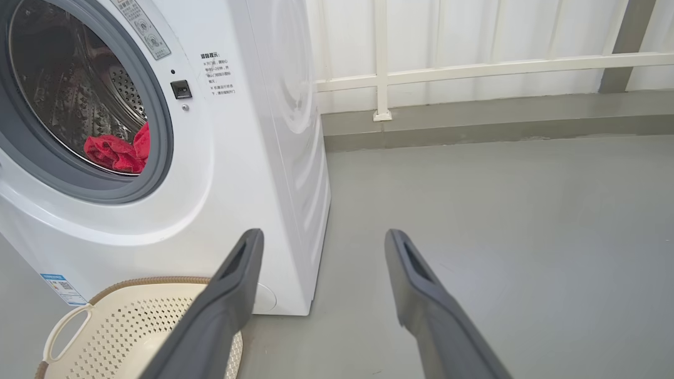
Give me the depth of the basket at pixel <121, 285>. Tell me briefly.
Answer:
The camera is 52.6cm from the basket at pixel <121, 285>.
Give me the depth of the clothes at pixel <116, 151>. Tell me briefly.
Answer:
The camera is 51.4cm from the clothes at pixel <116, 151>.
Give me the depth of the spot at <402, 270>. Tell me briefly.
Answer:
The camera is 8.9cm from the spot at <402, 270>.
Give me the depth of the spot at <147, 84>. Tell me briefly.
Answer:
The camera is 36.6cm from the spot at <147, 84>.
Give me the depth of the spot at <452, 267>. Tell me briefly.
Answer:
The camera is 67.3cm from the spot at <452, 267>.
Give me the depth of the spot at <371, 85>. Tell me briefly.
Answer:
The camera is 122.7cm from the spot at <371, 85>.
Guess how far the spot at <348, 332> is from the lens. Tell me briefly.
Answer:
About 55.7cm.
